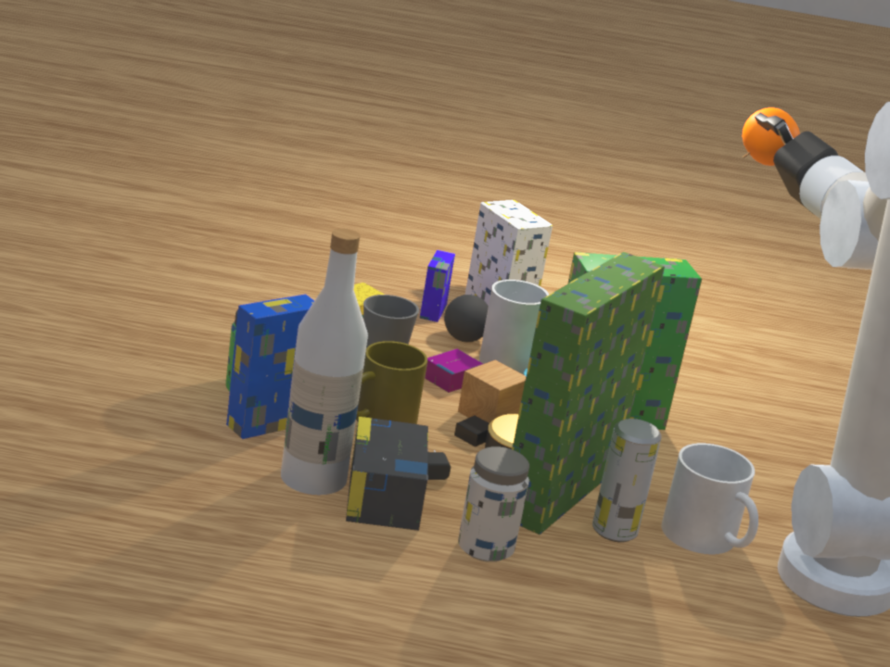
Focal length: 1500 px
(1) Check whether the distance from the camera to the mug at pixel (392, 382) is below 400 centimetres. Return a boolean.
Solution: True
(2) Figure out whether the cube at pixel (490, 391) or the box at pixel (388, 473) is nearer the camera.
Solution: box
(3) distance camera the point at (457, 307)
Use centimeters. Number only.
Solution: 206
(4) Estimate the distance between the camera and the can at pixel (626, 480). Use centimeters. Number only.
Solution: 165
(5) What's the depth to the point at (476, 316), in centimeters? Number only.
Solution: 206
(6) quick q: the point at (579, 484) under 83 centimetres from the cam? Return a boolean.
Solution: False
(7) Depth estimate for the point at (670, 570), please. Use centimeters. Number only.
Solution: 165
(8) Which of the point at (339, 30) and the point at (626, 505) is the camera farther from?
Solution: point at (339, 30)
